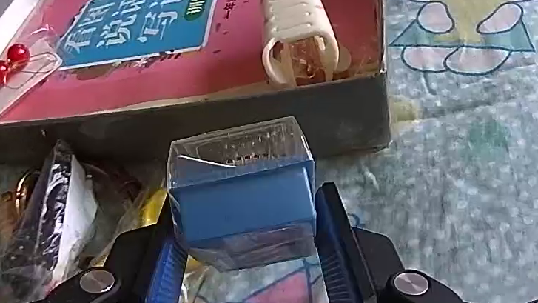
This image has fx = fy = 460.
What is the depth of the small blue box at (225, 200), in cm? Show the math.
Real span ≈ 3.2 cm
Edge pixels: (173, 211), (314, 183)
Span in the image = √((314 - 173)² + (211 - 183)²) = 144 px
Depth = focal length · real span / span in the image = 460 · 3.2 / 144 = 10.2 cm
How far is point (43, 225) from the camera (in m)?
0.167
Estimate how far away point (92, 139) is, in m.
0.196
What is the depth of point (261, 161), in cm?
10.2
